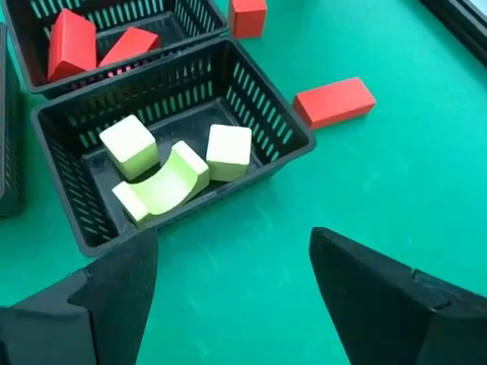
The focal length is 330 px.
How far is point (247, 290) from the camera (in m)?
0.22
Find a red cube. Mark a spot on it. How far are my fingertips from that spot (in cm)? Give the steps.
Where the fingertips would meet: at (236, 241), depth ~ 10.9 cm
Red cube: at (73, 37), depth ~ 25.8 cm
Ahead = object depth - fingertip depth = 25.8 - 10.9 = 14.9 cm
Right of the fingertips ~ -11.4 cm
Down from the fingertips ~ -13.6 cm
Distance = sqrt(ahead**2 + right**2 + down**2) = sqrt(14.9**2 + (-11.4)**2 + (-13.6)**2) = 23.2 cm
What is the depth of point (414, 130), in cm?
27.6
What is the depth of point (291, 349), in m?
0.20
